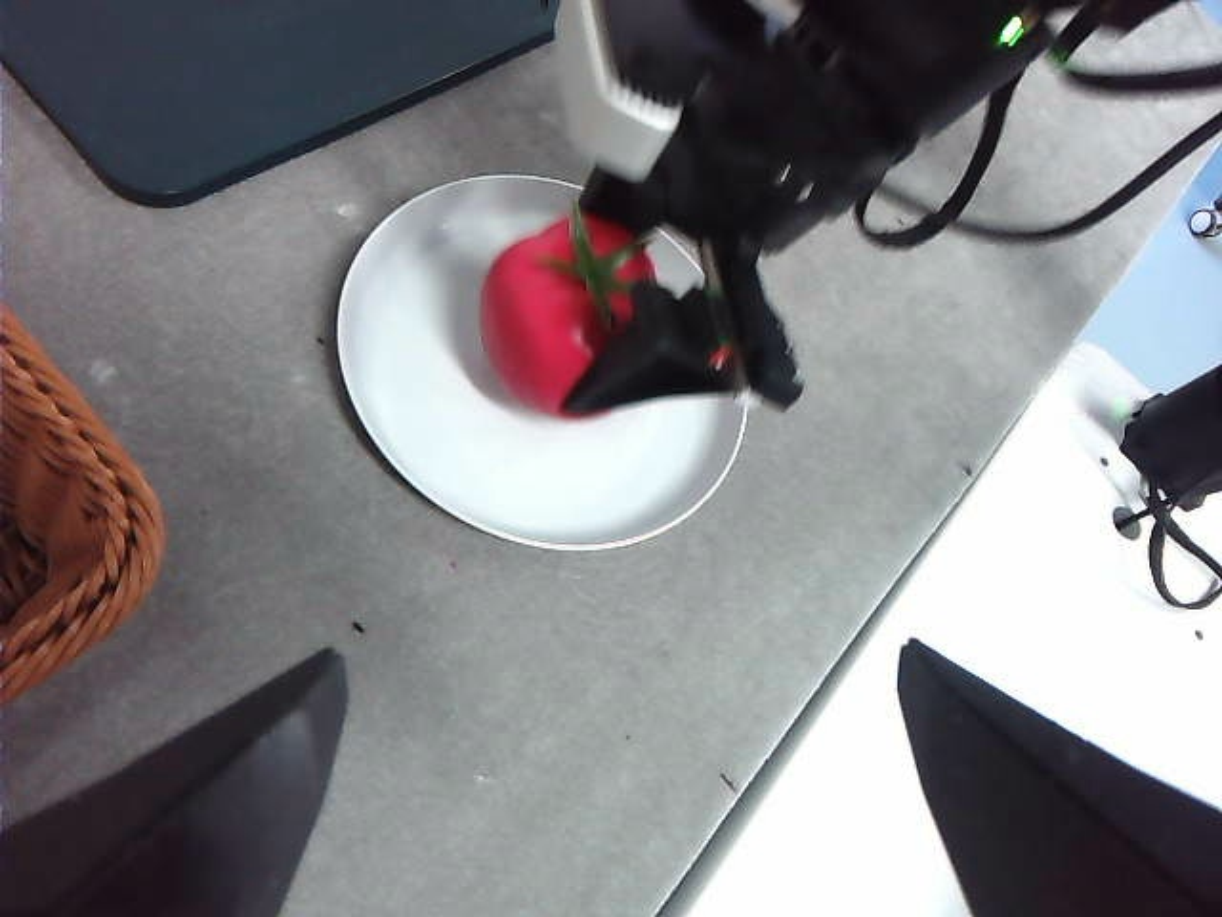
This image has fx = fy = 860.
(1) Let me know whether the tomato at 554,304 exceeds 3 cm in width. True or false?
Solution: true
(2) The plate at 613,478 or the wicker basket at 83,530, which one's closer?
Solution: The wicker basket, it seems.
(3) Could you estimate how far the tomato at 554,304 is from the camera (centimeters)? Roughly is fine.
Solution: I'd say 33 cm.
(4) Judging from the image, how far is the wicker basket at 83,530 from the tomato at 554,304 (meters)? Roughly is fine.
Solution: Around 0.17 m.
